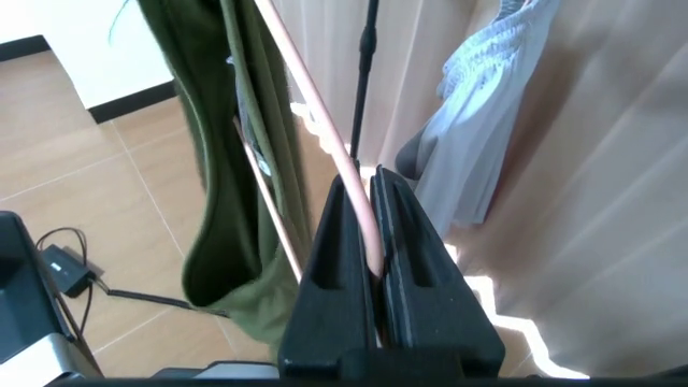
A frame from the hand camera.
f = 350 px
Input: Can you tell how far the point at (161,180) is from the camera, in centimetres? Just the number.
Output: 148.6
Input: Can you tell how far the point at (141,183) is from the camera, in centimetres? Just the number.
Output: 147.6
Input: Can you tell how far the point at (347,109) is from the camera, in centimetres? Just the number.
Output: 121.7
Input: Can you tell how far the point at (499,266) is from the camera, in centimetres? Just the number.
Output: 108.7
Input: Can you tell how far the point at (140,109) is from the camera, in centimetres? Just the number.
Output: 170.7
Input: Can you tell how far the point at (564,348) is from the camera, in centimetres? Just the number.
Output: 108.4
